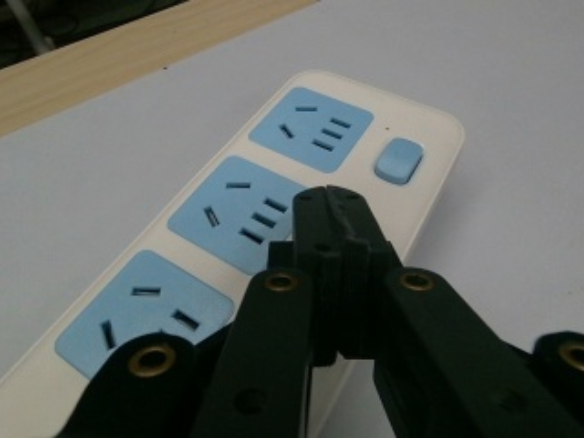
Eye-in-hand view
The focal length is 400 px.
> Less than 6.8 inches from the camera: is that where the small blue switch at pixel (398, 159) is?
yes
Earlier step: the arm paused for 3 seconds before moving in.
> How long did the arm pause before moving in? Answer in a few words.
3 seconds
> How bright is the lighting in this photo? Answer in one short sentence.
The lighting is fairly dim and soft.
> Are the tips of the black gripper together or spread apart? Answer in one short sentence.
The gripper tips are together.
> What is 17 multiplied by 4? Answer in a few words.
68
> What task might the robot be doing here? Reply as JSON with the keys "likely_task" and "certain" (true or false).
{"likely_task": "reaching toward a power strip, perhaps to press its switch", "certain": false}
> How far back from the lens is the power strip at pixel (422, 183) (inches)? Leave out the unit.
5.0
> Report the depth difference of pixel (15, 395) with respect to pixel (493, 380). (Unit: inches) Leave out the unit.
1.6
